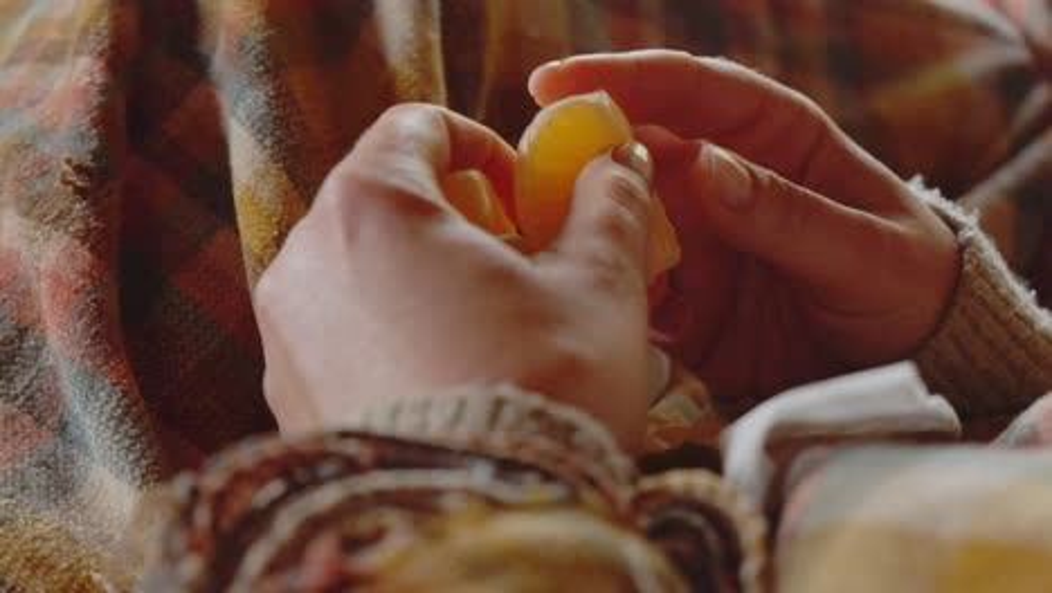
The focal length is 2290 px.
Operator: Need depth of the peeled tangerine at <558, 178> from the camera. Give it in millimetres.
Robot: ~558 millimetres.
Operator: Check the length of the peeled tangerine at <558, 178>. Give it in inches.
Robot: ~2.1 inches.
